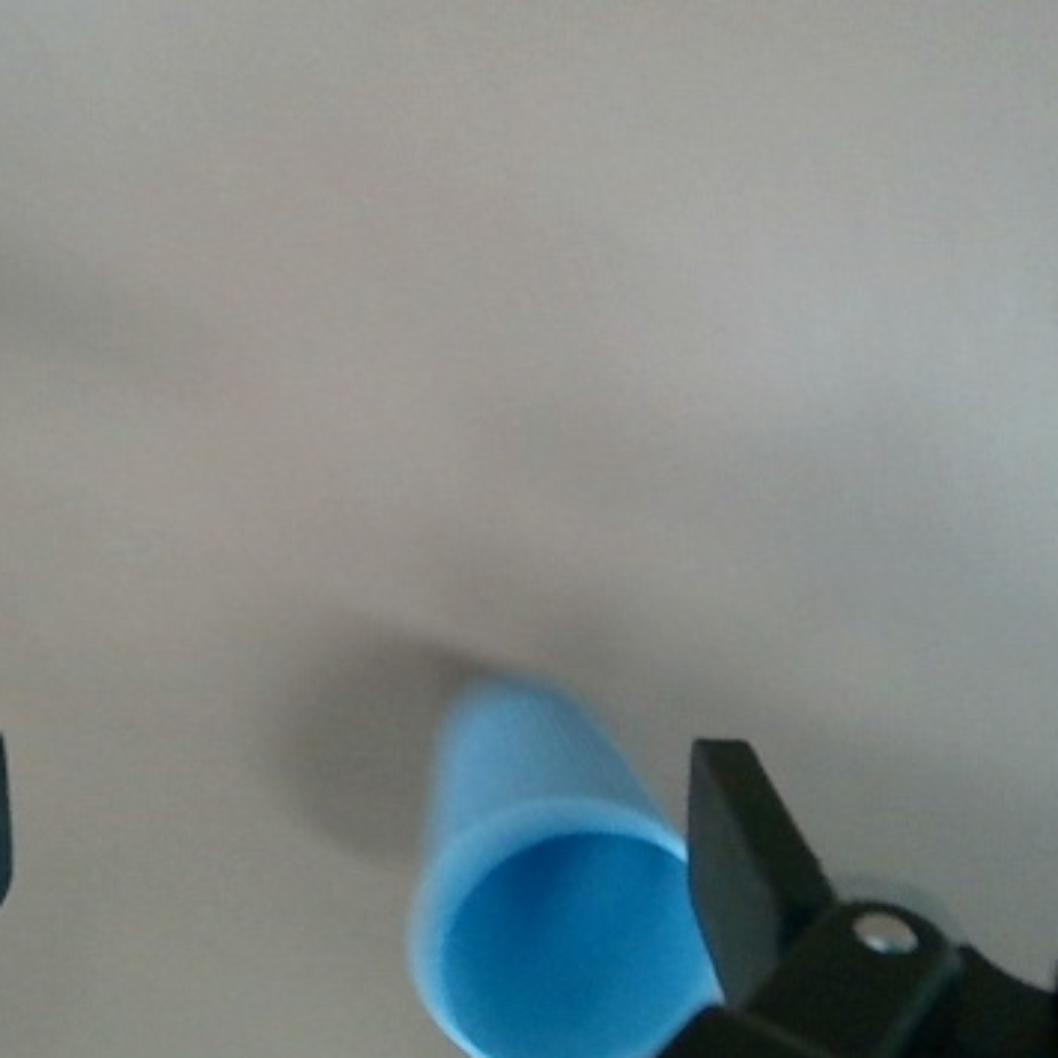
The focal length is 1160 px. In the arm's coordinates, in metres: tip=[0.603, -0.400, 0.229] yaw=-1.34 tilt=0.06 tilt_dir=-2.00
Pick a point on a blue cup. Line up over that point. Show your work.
Blue cup: at (561, 961)
Where the gripper would land: (357, 472)
Gap right in the image ≈ 0.056 m
Gap up in the image ≈ -0.132 m
Image right, in the arm's axes = (cos(yaw), sin(yaw)) = (cos(-1.34), sin(-1.34)) = (0.229, -0.973)
Image up, in the arm's axes = (-sin(yaw), cos(yaw)) = (0.973, 0.229)
Move = gap right · image right + gap up · image up = 0.056 · (0.229, -0.973) + (-0.132) · (0.973, 0.229) = (-0.116, -0.085) m
Goal = tip + move = (0.603, -0.400) + (-0.116, -0.085) = (0.487, -0.485) m
Length of the move = √((-0.116)² + (-0.085)²) = 0.144 m
Lined up already (within 0.02 m)? 0.144 ≥ 0.02, so no
